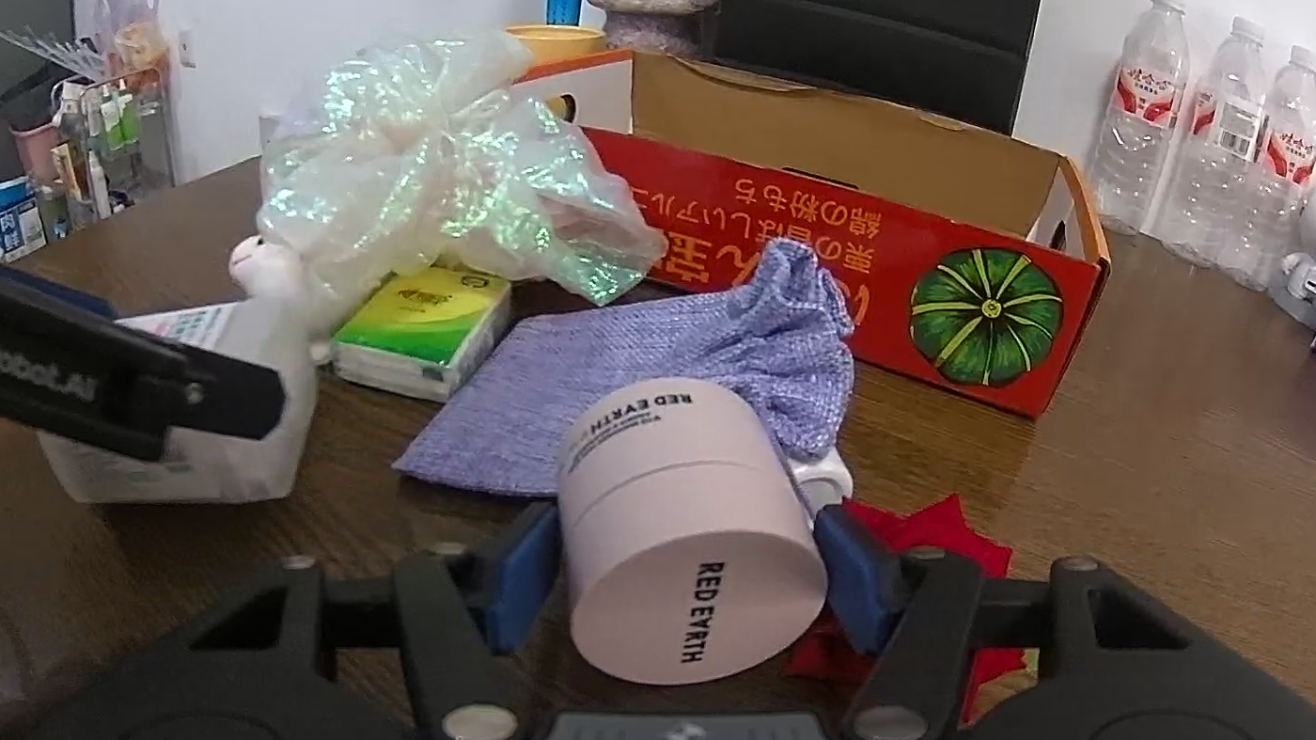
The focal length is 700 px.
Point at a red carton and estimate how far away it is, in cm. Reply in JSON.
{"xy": [874, 258], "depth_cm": 25.8}
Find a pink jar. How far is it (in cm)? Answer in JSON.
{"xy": [690, 523], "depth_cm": 11.3}
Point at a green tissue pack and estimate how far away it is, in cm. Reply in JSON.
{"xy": [424, 324], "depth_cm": 23.6}
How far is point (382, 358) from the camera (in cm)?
22.5
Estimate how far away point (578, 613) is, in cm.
11.5
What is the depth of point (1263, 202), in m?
0.438
